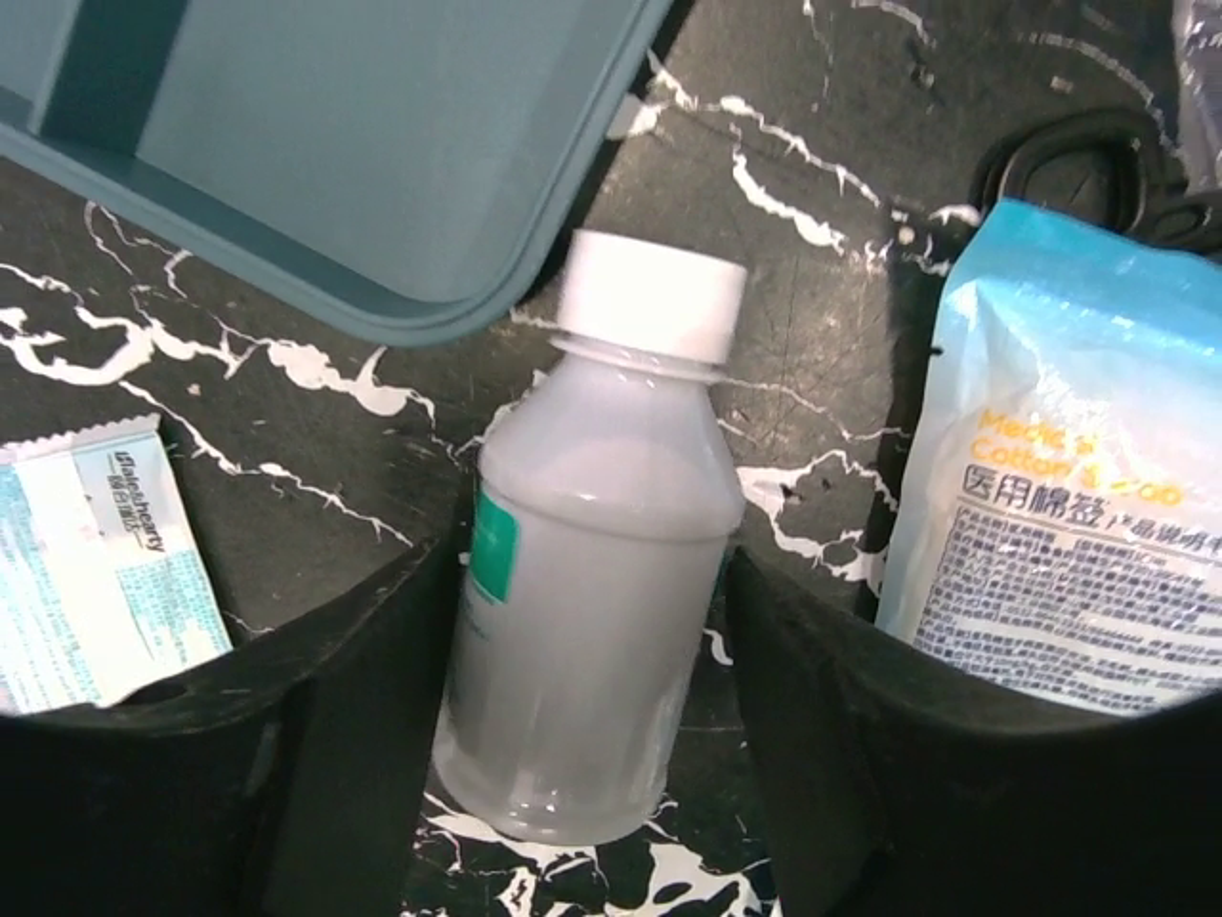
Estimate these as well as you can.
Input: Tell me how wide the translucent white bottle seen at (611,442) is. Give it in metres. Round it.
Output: roughly 0.04 m
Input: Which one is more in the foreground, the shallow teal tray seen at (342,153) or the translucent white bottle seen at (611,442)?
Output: the translucent white bottle
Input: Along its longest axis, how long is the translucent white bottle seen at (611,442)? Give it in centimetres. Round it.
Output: I make the translucent white bottle seen at (611,442) about 10 cm.
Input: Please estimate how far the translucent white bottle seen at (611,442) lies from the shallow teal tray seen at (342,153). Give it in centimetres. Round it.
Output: Looks like 8 cm.
